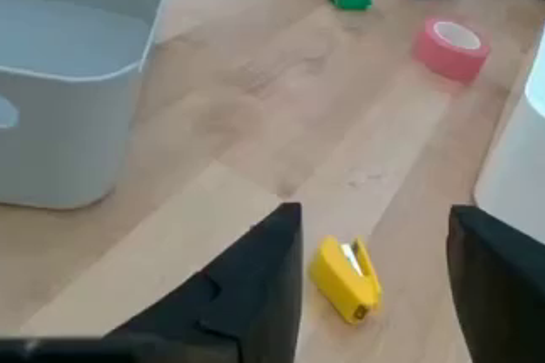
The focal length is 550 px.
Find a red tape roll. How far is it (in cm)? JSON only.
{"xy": [449, 46], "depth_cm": 44.7}
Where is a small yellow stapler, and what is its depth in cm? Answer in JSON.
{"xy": [341, 269], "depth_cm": 24.9}
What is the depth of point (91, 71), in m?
0.329
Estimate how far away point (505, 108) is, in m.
0.436
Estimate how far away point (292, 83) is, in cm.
38.5
